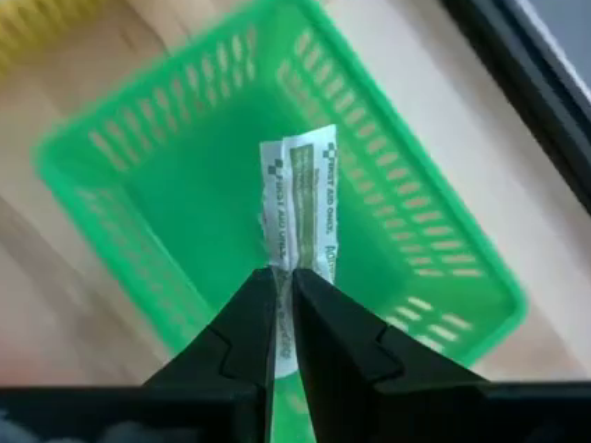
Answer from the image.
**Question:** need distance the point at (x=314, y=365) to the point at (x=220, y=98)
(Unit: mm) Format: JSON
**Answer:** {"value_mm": 147}

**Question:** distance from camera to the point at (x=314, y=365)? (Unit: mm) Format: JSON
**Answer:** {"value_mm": 91}

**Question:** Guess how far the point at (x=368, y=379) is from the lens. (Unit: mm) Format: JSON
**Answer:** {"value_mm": 63}

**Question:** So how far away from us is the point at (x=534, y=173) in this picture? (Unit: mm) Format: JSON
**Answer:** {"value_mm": 249}

